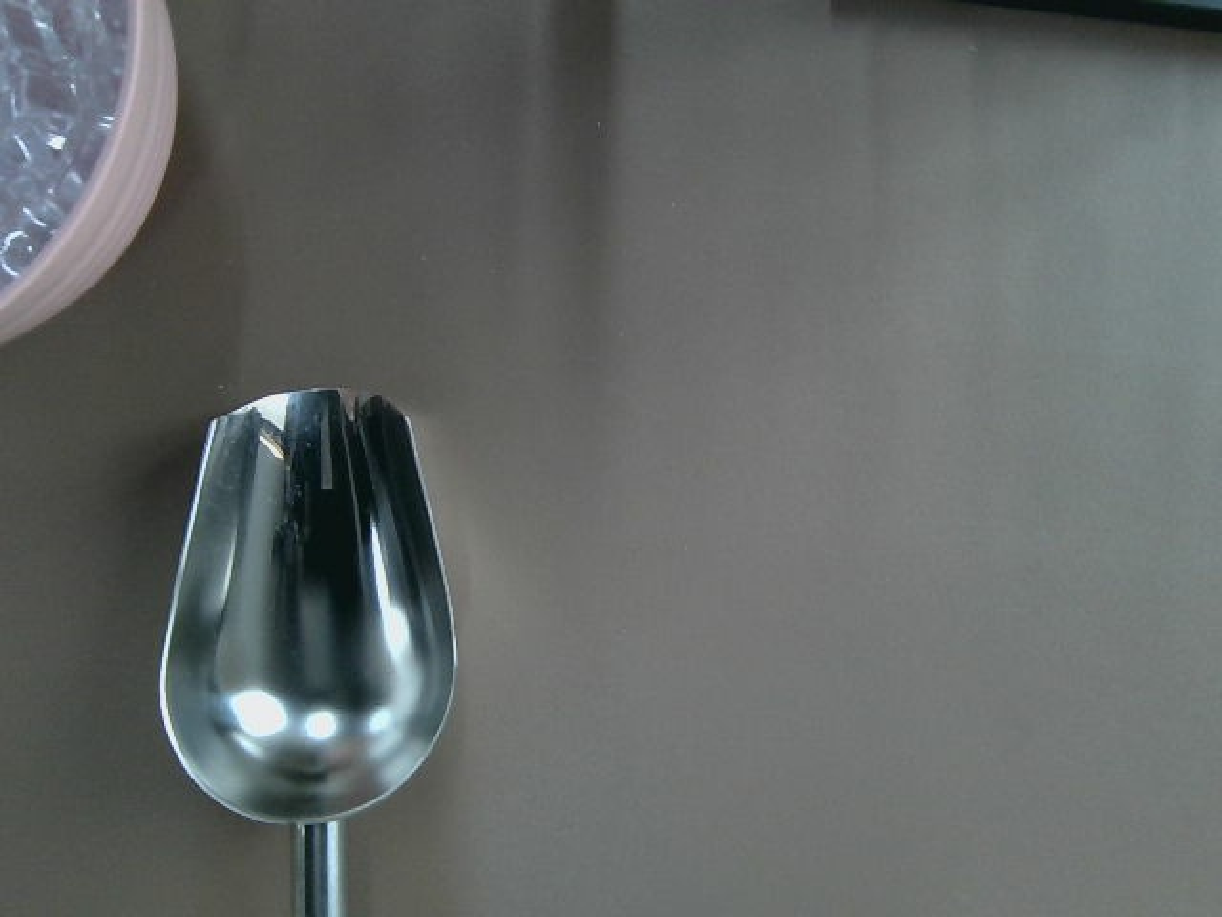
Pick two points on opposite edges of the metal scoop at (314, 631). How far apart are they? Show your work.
Physical size ≈ 14.8 cm
Edge pixels: (282, 822), (354, 394)
Apparent size = √((354 - 282)² + (822 - 394)²) = 434 px
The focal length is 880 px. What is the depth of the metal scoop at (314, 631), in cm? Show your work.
Depth = focal length × physical size / apparent size = 880 × 14.8 / 434 = 30.0 cm
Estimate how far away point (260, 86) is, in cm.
32.8
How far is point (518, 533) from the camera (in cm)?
33.8
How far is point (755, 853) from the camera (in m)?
0.35
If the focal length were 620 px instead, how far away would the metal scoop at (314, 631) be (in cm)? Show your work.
Depth = focal length × physical size / apparent size = 620 × 14.8 / 434 = 21.1 cm
